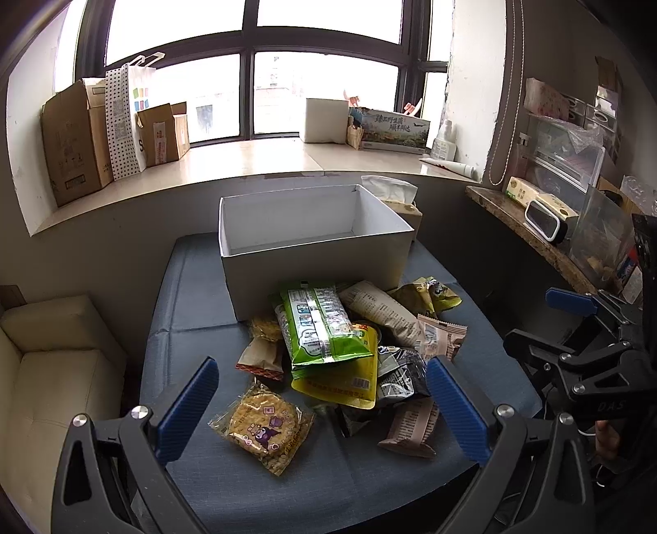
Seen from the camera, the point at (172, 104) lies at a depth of 0.69 metres.
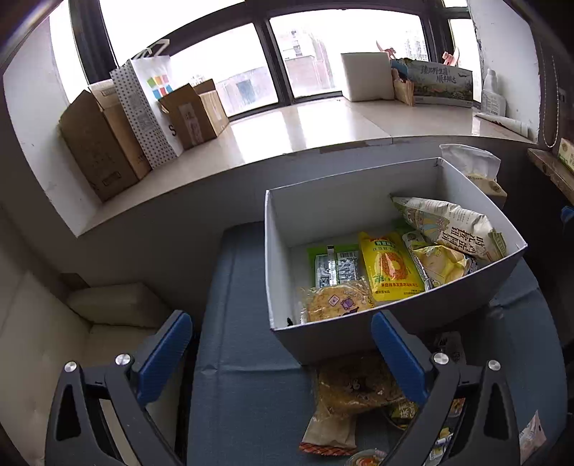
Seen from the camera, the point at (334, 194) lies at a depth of 0.31 metres.
